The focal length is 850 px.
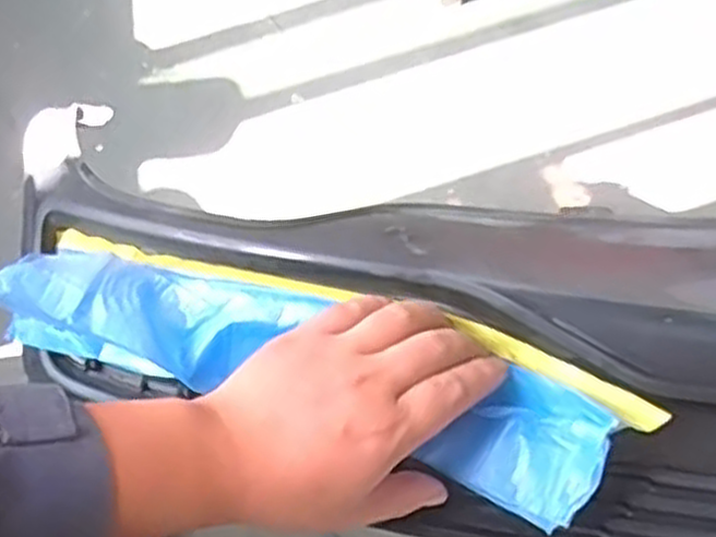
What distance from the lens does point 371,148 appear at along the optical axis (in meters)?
1.362

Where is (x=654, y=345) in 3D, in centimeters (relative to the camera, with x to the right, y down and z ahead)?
(14.2, 3.7, 43.1)

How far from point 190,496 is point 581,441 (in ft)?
0.594

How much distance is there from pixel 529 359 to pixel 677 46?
113.3cm

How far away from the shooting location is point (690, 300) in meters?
0.442

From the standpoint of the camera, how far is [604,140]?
4.515 ft

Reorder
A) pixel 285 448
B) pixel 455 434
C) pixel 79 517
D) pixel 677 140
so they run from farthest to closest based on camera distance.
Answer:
1. pixel 677 140
2. pixel 455 434
3. pixel 285 448
4. pixel 79 517

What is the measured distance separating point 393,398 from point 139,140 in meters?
1.036

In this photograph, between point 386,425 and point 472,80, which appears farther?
point 472,80

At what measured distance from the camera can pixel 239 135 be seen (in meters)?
1.309

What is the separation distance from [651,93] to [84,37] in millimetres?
904

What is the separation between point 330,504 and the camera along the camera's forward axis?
0.376 metres

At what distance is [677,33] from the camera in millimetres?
1429

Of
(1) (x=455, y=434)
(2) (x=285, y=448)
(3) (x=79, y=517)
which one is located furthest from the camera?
(1) (x=455, y=434)

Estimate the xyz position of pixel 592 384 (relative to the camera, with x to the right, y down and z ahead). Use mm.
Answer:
(114, 57, 434)

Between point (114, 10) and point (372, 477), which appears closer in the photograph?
point (372, 477)

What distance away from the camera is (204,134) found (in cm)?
135.4

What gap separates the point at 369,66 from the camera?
54.90 inches

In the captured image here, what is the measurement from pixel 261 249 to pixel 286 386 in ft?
0.397

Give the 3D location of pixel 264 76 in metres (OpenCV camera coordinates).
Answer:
(-0.153, -0.313, 1.385)

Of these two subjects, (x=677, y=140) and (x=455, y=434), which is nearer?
(x=455, y=434)

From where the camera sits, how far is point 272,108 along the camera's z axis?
53.01 inches

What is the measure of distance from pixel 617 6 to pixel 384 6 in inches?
15.17
